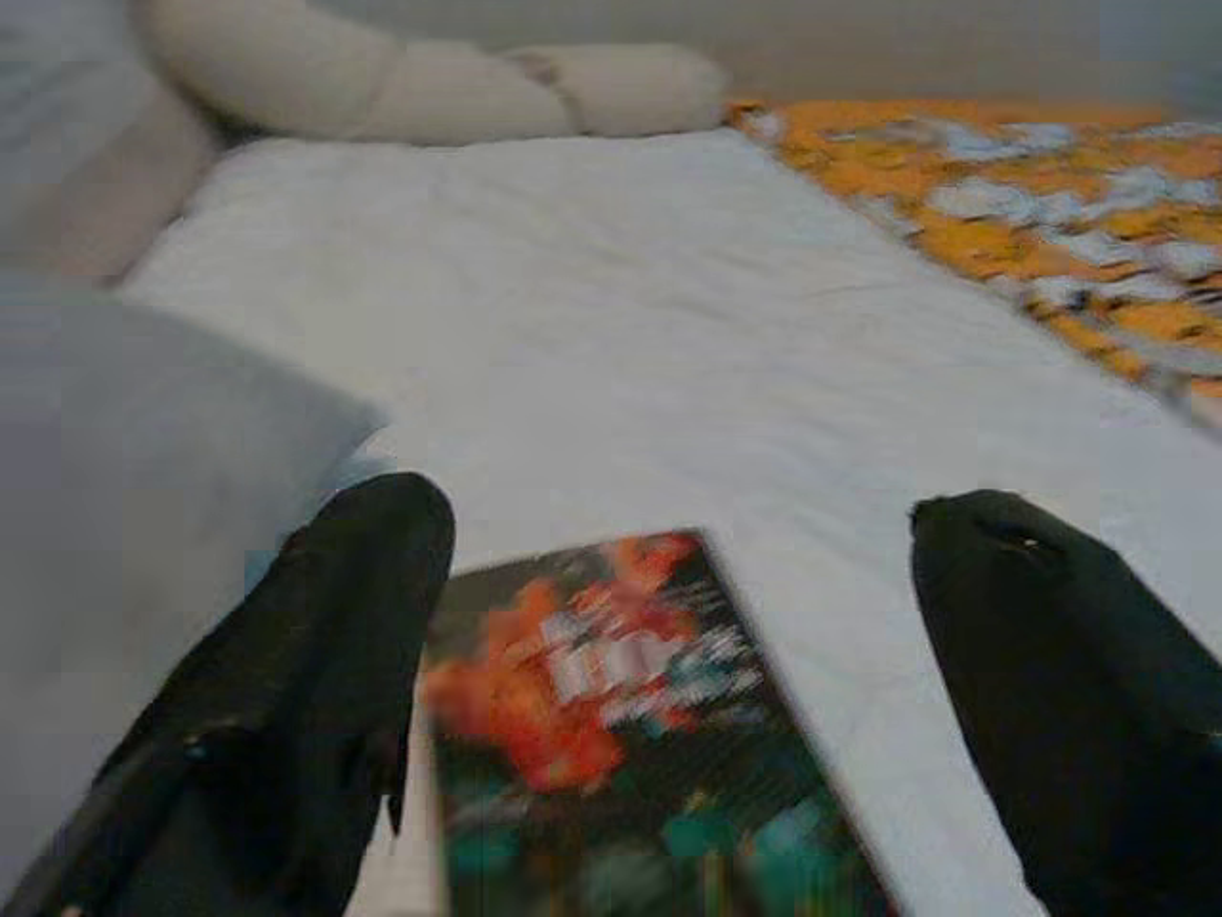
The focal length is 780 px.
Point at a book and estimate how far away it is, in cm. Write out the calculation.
Position in the image: (625, 763)
Opposite edges: (436, 768), (795, 721)
Apparent size = sqrt((795 - 436)^2 + (768 - 721)^2) = 362 px
True size ≈ 13.6 cm
Depth = focal length * true size / apparent size = 780 * 13.6 / 362 = 29.3 cm
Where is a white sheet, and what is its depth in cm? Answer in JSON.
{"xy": [613, 335], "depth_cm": 59.3}
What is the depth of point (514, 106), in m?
1.010
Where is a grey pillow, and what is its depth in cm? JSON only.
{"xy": [163, 453], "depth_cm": 25.2}
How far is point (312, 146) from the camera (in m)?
0.942
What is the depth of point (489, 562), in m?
0.381
